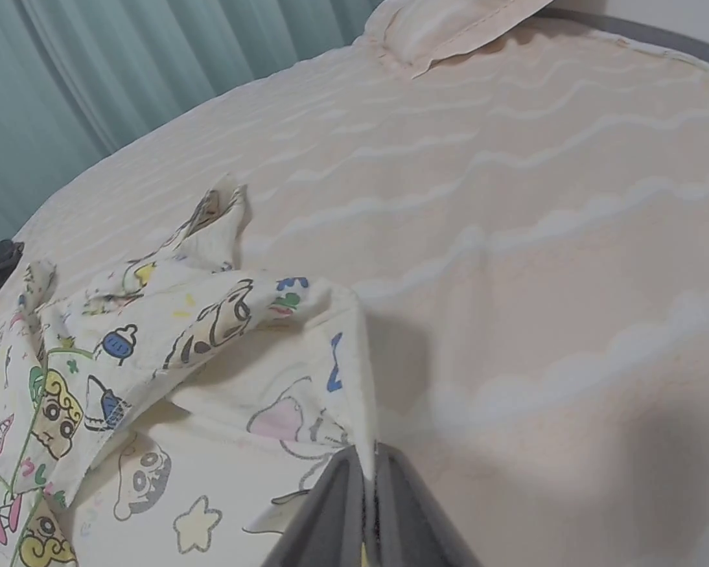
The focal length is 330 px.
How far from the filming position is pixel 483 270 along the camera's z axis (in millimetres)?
157

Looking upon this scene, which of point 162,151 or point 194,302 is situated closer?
point 194,302

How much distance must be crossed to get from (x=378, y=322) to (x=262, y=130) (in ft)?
1.385

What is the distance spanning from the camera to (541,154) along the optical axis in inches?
8.10

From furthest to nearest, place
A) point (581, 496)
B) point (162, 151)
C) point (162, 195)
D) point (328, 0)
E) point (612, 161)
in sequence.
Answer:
point (328, 0)
point (162, 151)
point (162, 195)
point (612, 161)
point (581, 496)

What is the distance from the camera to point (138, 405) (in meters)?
0.132

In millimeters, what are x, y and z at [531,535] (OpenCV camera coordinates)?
(54, 78, 81)

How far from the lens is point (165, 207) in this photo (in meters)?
0.383

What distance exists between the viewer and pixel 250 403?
0.418 ft

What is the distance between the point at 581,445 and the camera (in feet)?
0.308

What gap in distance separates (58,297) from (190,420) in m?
0.351

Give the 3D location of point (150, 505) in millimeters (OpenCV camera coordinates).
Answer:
(-86, 93, 112)

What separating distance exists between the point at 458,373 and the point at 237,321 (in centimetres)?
9.1

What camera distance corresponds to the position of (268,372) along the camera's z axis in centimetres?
13.4

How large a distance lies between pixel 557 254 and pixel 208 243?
224 millimetres

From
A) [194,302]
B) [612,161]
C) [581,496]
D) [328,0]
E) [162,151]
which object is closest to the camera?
[581,496]

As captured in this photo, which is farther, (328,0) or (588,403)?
(328,0)

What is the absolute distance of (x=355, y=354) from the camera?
0.351ft

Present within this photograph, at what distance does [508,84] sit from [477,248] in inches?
10.45

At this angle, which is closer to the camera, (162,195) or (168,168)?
(162,195)

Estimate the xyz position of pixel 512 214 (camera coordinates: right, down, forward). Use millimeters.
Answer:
(90, -39, 177)

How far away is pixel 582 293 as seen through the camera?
0.427 feet

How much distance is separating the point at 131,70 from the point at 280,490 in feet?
5.779
